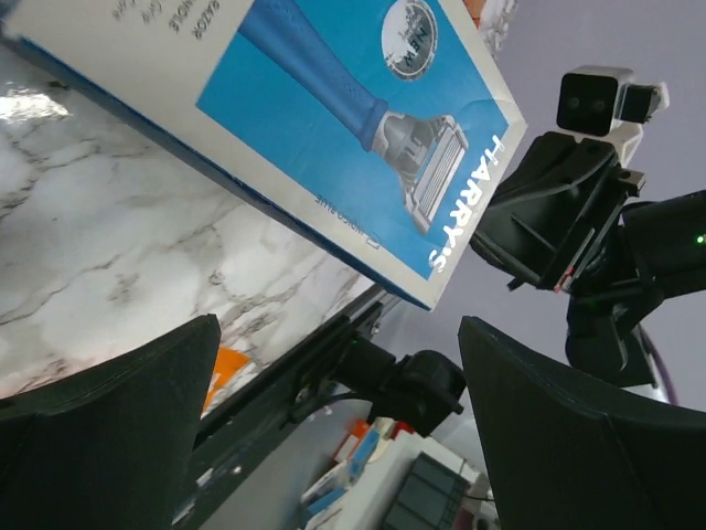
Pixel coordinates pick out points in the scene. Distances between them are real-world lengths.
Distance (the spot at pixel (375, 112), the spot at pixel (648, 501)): 13.5 centimeters
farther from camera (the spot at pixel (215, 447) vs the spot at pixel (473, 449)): The spot at pixel (473, 449)
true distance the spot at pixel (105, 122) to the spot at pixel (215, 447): 28.4 centimeters
